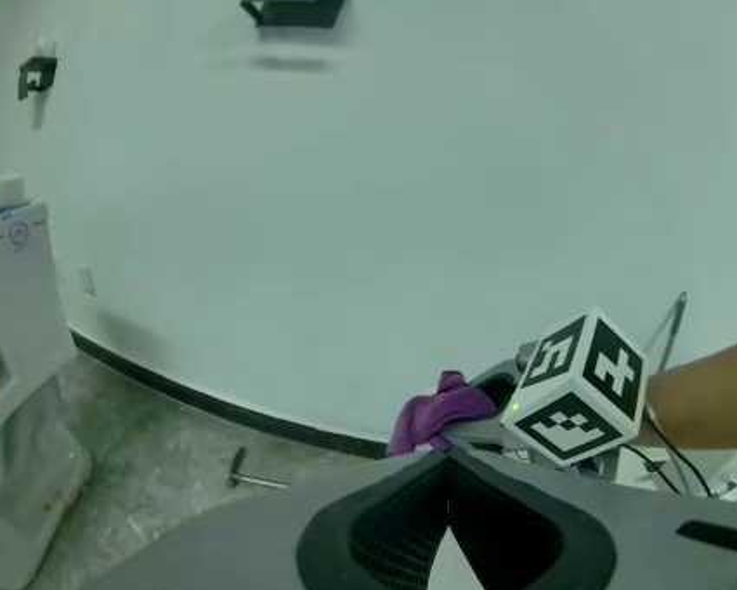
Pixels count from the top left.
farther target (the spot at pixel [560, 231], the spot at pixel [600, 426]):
the spot at pixel [560, 231]
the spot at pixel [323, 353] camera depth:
64 cm
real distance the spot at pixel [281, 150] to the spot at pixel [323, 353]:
45 cm
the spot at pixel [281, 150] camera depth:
49 cm
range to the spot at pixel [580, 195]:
39 cm
